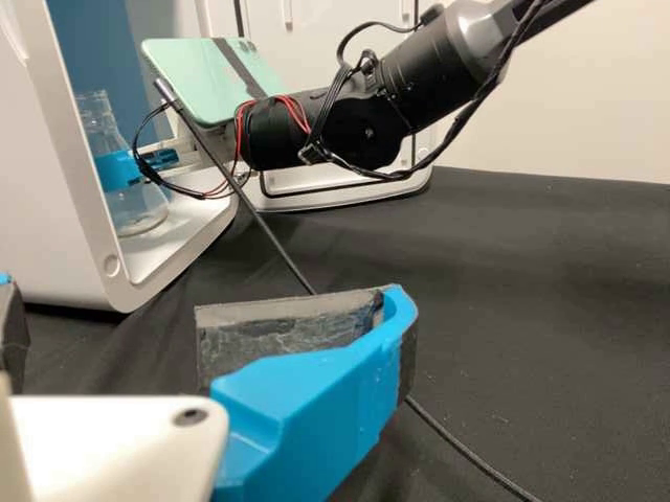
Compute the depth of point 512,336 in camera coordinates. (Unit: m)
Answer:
Somewhere near 0.37 meters.
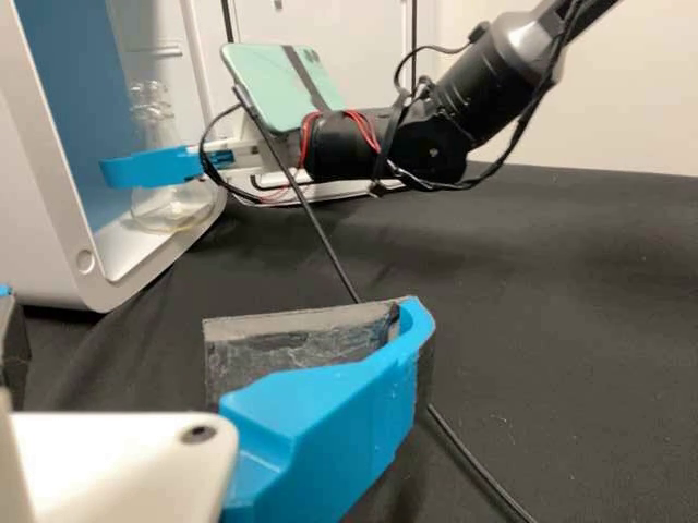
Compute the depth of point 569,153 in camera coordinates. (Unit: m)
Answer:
Somewhere near 0.67 meters.
